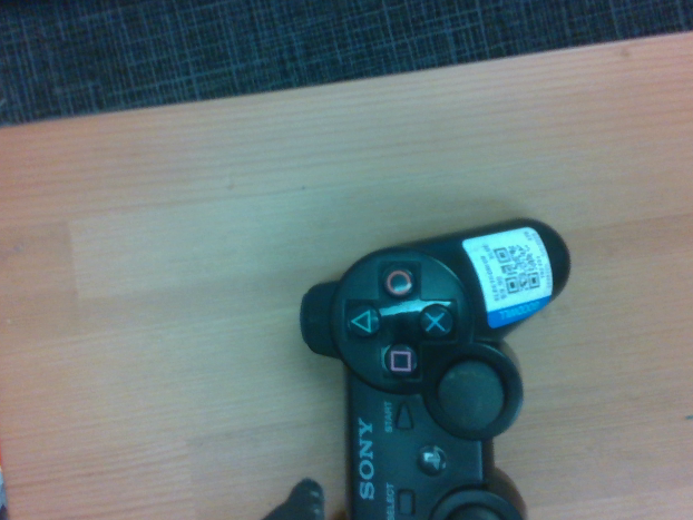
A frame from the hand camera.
I'd like to know which is nearer the camera: the spot at pixel 644,190 or the gamepad at 432,370.
1. the spot at pixel 644,190
2. the gamepad at 432,370
2.
What's the depth to the spot at pixel 637,174?
1. 0.254 m
2. 0.065 m
3. 0.129 m
1.
distance from camera to the spot at pixel 490,177?
1. 0.149 m
2. 0.255 m
2.
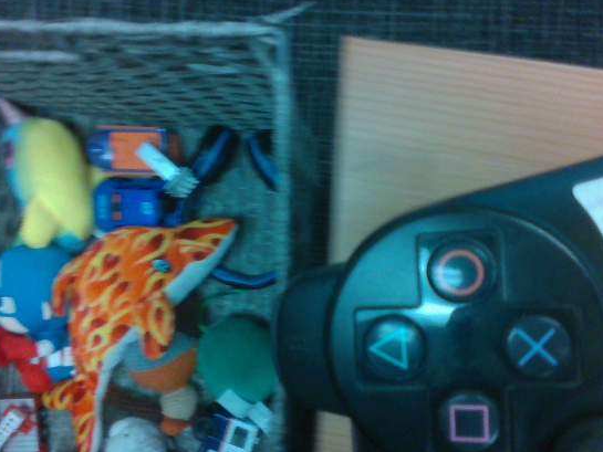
I'd like to know which is nearer the camera: the spot at pixel 547,151 or the spot at pixel 116,1.
1. the spot at pixel 547,151
2. the spot at pixel 116,1
1.
What's the depth to the spot at pixel 521,127?
1. 0.252 m
2. 0.673 m
3. 0.412 m
1.
distance from camera to the spot at pixel 592,153?
1. 0.435 m
2. 0.758 m
3. 0.143 m
4. 0.250 m
4.
